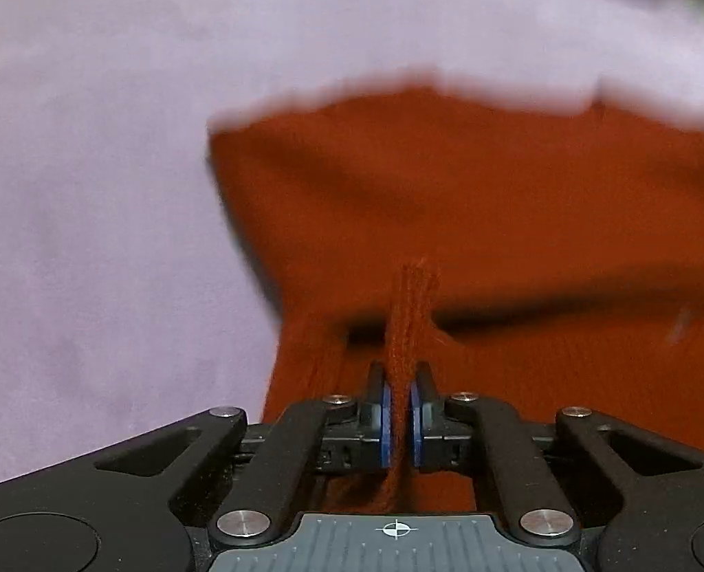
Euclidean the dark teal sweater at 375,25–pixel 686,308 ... no dark teal sweater visible
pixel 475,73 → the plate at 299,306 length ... plate not found
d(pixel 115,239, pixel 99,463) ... 20.4 cm
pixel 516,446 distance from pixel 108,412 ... 17.4 cm
